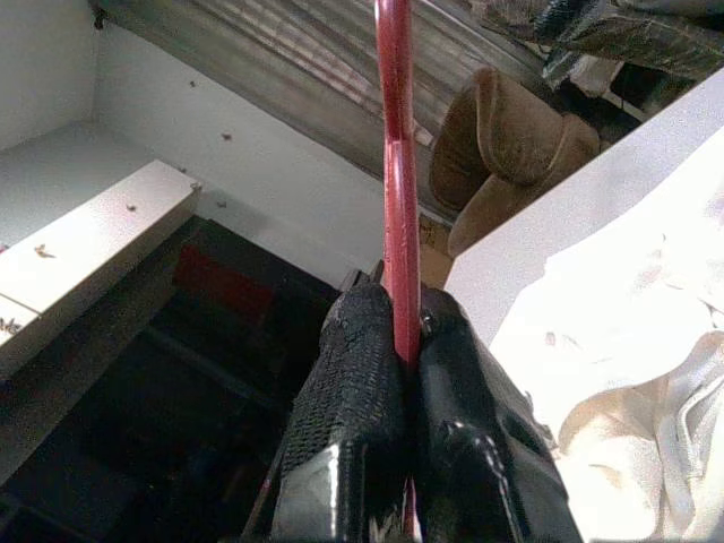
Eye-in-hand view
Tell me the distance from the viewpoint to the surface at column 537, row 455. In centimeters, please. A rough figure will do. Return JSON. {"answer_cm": 6}
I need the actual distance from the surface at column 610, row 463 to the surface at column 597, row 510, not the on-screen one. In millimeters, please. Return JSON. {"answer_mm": 21}
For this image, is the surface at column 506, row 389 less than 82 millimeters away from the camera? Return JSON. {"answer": true}
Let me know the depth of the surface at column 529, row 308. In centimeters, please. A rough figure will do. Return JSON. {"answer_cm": 40}
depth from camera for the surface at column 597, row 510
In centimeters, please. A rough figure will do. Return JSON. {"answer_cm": 20}
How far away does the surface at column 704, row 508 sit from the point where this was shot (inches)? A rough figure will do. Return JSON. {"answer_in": 7}
